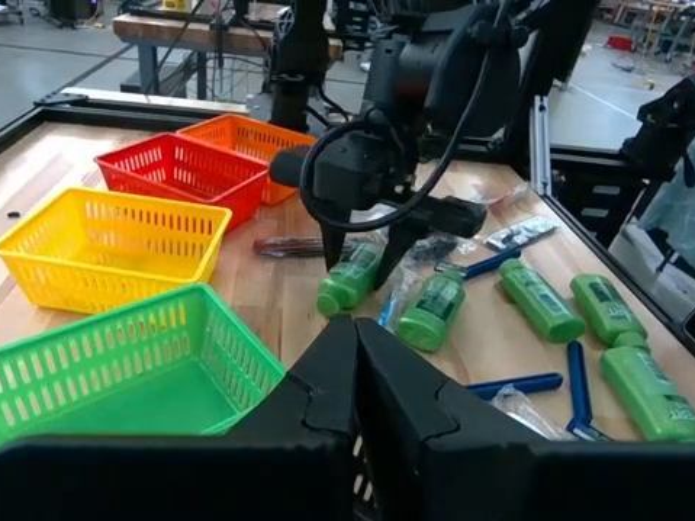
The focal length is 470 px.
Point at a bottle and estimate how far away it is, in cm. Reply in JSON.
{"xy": [556, 321], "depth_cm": 39.9}
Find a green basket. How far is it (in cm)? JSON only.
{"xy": [158, 367], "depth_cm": 32.6}
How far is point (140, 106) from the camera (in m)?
0.770
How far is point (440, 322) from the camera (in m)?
0.376
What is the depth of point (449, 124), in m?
0.301
